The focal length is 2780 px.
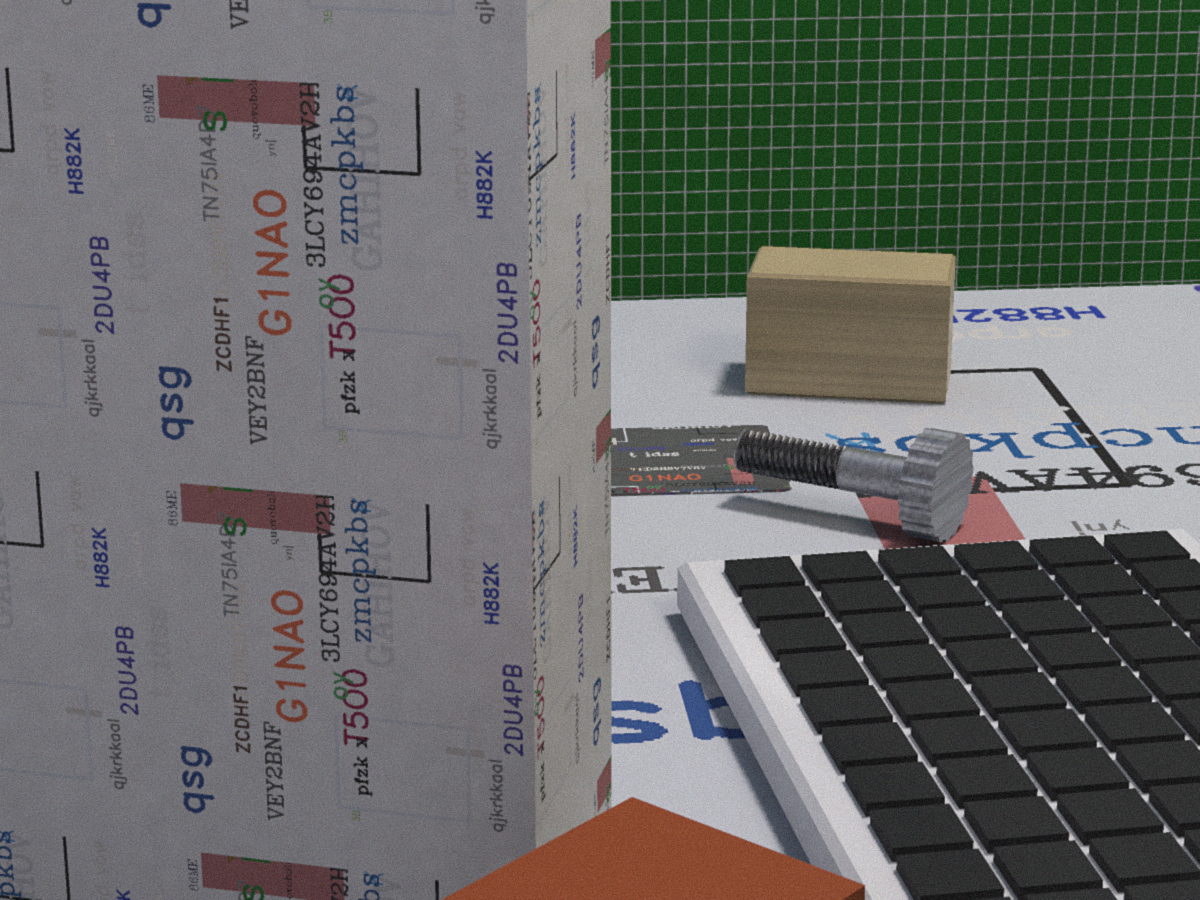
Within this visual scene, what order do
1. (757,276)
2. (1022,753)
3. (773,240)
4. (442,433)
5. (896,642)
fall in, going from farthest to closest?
1. (773,240)
2. (757,276)
3. (896,642)
4. (1022,753)
5. (442,433)

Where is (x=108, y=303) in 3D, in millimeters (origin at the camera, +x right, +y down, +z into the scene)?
(-85, -25, 478)

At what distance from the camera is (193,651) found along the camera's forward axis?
1.628 ft

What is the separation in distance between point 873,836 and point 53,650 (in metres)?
0.160

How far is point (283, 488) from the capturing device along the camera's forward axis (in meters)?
0.481

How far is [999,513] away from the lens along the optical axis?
0.741m

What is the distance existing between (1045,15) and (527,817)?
0.752 m

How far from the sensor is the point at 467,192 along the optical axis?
1.494 feet

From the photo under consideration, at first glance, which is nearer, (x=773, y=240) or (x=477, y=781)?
(x=477, y=781)

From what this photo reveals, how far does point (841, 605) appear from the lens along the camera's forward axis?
63.7 centimetres

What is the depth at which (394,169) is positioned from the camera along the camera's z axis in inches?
17.99

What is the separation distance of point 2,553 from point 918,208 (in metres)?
0.748

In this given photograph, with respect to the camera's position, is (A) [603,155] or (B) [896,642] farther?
(B) [896,642]

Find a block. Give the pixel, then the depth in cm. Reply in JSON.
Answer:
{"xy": [850, 324], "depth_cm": 82.2}

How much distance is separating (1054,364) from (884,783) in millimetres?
336

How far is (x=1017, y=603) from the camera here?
0.638 m

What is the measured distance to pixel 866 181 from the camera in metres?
1.189

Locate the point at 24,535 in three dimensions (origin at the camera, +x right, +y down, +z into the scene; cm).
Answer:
(-10.3, 1.5, 49.7)
